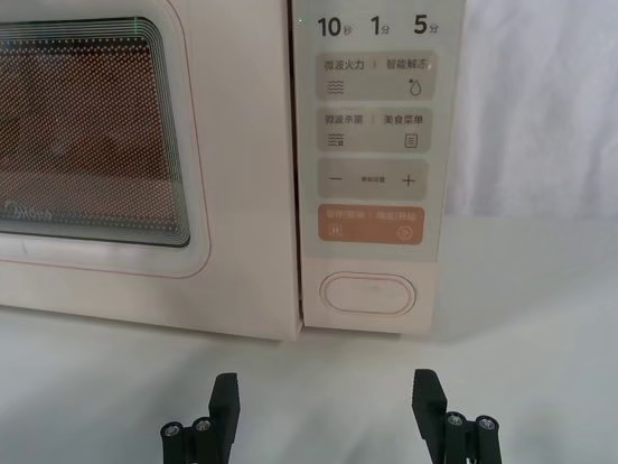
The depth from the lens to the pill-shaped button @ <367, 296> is 27 cm.
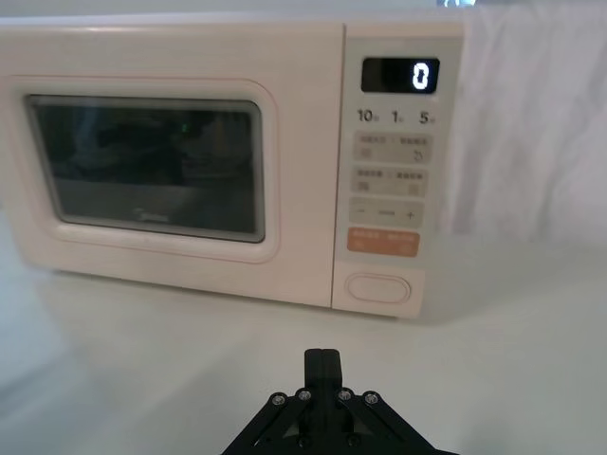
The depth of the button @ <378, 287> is 33 cm.
